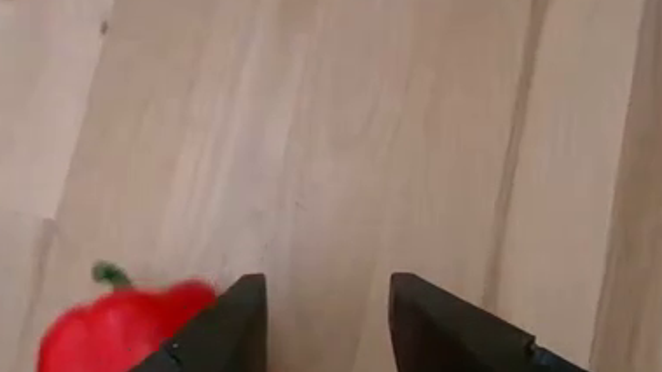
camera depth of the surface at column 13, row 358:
231 mm.
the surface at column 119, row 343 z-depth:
171 mm.
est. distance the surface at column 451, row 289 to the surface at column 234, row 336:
180 mm.
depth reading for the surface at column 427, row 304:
90 mm.
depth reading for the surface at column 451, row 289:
243 mm.
